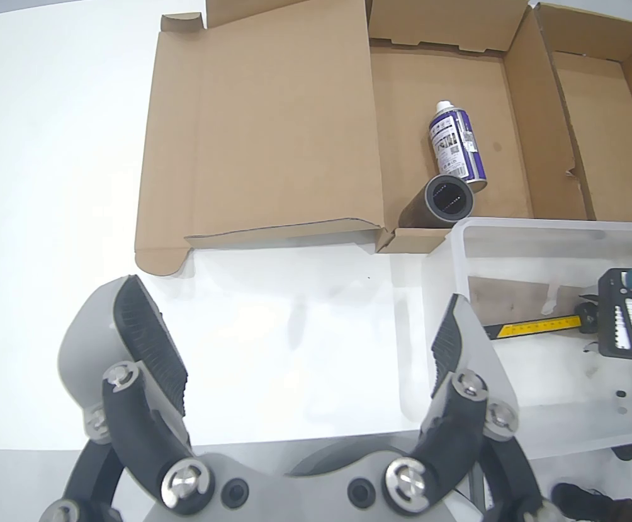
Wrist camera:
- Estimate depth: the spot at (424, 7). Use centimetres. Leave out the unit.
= 38.4
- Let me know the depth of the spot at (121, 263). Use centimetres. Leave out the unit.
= 32.3
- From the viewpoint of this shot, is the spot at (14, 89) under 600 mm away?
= Yes
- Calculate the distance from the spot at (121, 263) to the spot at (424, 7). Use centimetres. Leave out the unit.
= 48.2
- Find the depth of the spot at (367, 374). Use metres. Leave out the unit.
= 0.322
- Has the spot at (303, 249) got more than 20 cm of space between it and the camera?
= Yes
